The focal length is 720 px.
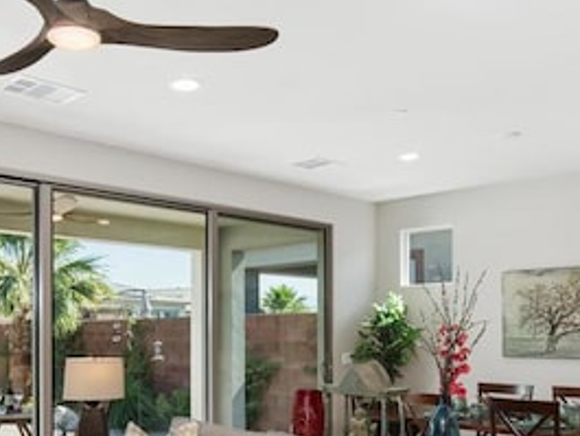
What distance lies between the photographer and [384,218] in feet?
25.6

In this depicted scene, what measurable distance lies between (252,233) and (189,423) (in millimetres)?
2949

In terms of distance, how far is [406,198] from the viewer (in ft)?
25.0

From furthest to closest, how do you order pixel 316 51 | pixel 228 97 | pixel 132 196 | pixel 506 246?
1. pixel 506 246
2. pixel 132 196
3. pixel 228 97
4. pixel 316 51

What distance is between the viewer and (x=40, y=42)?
99.9 inches

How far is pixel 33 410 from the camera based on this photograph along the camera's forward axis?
181 inches

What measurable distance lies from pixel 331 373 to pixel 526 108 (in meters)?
3.42

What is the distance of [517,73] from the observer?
4044 mm

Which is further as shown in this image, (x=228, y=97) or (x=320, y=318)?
(x=320, y=318)

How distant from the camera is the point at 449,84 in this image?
4196 mm

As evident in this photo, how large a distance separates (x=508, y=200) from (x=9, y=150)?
4406 millimetres

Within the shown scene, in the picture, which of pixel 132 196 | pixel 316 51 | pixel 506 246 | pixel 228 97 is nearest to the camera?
pixel 316 51

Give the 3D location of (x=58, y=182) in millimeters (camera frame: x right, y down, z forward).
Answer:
(-1623, -236, 4956)

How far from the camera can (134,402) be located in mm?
5380

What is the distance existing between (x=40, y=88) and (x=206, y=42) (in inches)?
72.4

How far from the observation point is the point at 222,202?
20.3ft

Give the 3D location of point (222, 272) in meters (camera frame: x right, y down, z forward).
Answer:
(-0.60, 0.49, 6.19)

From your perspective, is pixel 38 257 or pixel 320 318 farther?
pixel 320 318

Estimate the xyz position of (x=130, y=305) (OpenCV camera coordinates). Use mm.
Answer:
(-1230, 676, 5383)

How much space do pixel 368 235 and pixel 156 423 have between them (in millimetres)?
3264

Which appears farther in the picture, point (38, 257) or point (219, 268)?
point (219, 268)

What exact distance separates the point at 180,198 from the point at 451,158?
2184mm

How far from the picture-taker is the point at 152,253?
565 cm
